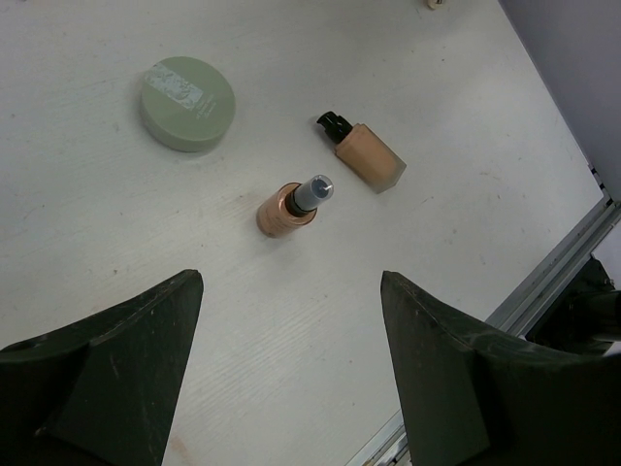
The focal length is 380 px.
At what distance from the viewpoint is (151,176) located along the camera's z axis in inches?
12.44

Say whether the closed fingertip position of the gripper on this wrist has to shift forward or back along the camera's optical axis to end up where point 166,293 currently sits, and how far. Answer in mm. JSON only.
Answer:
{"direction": "back", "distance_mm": 34}

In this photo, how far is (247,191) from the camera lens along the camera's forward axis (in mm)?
349

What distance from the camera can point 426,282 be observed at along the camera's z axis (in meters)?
0.415

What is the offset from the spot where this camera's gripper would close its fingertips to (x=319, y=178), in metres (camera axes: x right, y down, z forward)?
(0.017, -0.059, 0.124)

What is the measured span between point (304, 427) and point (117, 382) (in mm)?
278

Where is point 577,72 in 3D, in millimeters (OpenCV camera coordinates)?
(443, -265, 608)

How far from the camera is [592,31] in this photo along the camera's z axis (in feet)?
1.879

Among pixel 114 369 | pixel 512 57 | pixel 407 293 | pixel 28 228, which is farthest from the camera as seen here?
pixel 512 57

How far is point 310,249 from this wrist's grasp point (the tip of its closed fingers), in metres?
0.215

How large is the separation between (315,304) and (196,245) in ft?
0.396

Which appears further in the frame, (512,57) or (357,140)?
(512,57)

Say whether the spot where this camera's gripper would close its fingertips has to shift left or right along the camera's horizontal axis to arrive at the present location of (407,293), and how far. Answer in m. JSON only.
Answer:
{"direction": "right", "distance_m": 0.037}

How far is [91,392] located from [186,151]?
0.279m

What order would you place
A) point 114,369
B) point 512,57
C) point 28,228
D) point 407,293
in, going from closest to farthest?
1. point 114,369
2. point 407,293
3. point 28,228
4. point 512,57

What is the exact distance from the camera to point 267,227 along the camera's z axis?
1.100ft

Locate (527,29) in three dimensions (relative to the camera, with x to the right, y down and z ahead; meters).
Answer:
(0.376, -0.347, 0.631)

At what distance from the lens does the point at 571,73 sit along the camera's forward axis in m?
0.613

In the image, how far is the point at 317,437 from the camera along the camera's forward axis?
0.330 meters

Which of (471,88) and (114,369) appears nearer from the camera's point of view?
(114,369)

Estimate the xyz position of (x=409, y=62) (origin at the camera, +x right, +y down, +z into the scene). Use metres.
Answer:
(0.134, -0.219, 0.476)

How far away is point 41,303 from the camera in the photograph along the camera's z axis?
0.873 ft

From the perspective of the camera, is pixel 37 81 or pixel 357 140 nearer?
pixel 37 81

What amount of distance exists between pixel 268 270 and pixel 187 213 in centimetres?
8.6

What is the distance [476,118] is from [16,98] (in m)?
0.506

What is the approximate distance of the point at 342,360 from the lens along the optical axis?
35.4 cm

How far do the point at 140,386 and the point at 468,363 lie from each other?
0.079 metres
